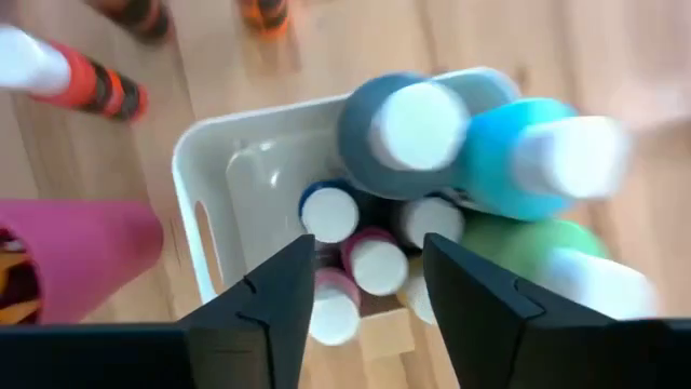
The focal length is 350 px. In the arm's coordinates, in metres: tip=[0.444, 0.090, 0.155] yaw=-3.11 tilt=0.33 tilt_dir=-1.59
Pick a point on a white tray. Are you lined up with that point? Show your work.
White tray: pixel (251, 156)
Spot straight below the gripper: (360, 219)
Offset right in the image: about -0.079 m
Offset up in the image: about 0.041 m
Image right, in the arm's axes = (cos(yaw), sin(yaw)) = (cos(-3.11), sin(-3.11)) = (-1.000, -0.032)
Image up, in the arm's axes = (-sin(yaw), cos(yaw)) = (0.032, -1.000)
Move = offset right * image right + offset up * image up = -0.079 * (-1.000, -0.032) + 0.041 * (0.032, -1.000) = (0.080, -0.038) m
Target = tip + move = (0.444, 0.090) + (0.080, -0.038) = (0.524, 0.052) m
Distance to move = sqrt(0.080^2 + (-0.038)^2) = 0.089 m
Lined up (within 0.02 m)? 0.089 >= 0.02, so no
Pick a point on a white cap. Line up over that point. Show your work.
White cap: pixel (421, 120)
Spot straight below the gripper: (360, 219)
Offset right in the image: about 0.013 m
Offset up in the image: about 0.041 m
Image right, in the arm's axes = (cos(yaw), sin(yaw)) = (cos(-3.11), sin(-3.11)) = (-1.000, -0.032)
Image up, in the arm's axes = (-sin(yaw), cos(yaw)) = (0.032, -1.000)
Move = offset right * image right + offset up * image up = 0.013 * (-1.000, -0.032) + 0.041 * (0.032, -1.000) = (-0.012, -0.041) m
Target = tip + move = (0.444, 0.090) + (-0.012, -0.041) = (0.432, 0.049) m
Distance to move = sqrt((-0.012)^2 + (-0.041)^2) = 0.043 m
Lined up already (within 0.02 m)? 0.043 >= 0.02, so no
